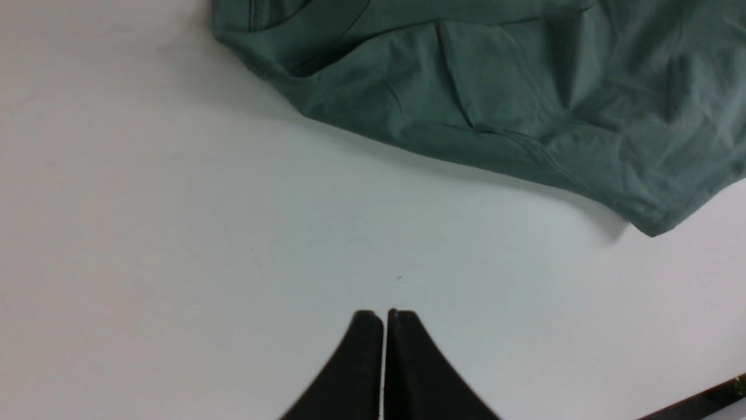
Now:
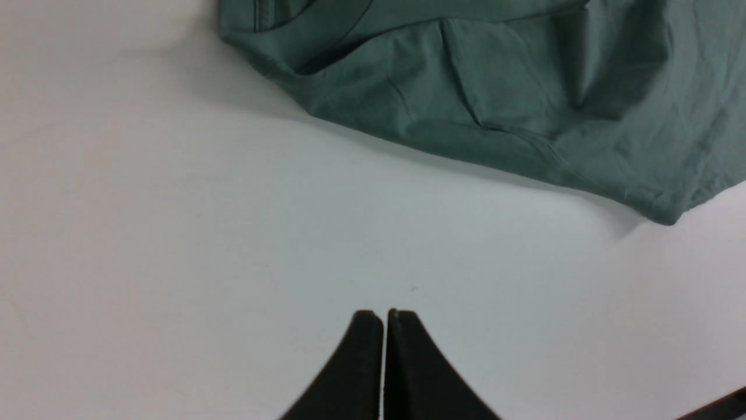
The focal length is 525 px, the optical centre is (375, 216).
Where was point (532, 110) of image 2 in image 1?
[526, 113]
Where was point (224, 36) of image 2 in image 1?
[218, 35]
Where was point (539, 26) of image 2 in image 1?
[534, 30]
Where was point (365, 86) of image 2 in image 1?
[359, 87]
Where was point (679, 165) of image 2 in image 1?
[671, 170]
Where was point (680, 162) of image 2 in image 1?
[672, 167]
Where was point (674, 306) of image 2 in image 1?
[663, 310]
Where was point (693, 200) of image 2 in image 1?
[685, 205]
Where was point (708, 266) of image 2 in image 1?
[698, 271]
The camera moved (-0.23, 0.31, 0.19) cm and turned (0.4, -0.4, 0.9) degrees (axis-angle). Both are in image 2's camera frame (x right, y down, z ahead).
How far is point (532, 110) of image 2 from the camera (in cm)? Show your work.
Same point in image 1: (526, 113)
Lens distortion: small
Without the rotation = (526, 113) rotated by (-0.4, 0.4, -0.9) degrees = (528, 114)
Parallax in x = 528 - 532 = -4 px, too small to triangulate
Estimated depth ≈ 37.3 cm
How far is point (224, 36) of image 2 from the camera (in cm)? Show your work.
Same point in image 1: (218, 35)
Lens distortion: small
Without the rotation = (218, 35) rotated by (-0.4, 0.4, -0.9) degrees = (220, 42)
Parallax in y = 42 - 36 = 6 px, too small to triangulate
Estimated depth ≈ 26.2 cm
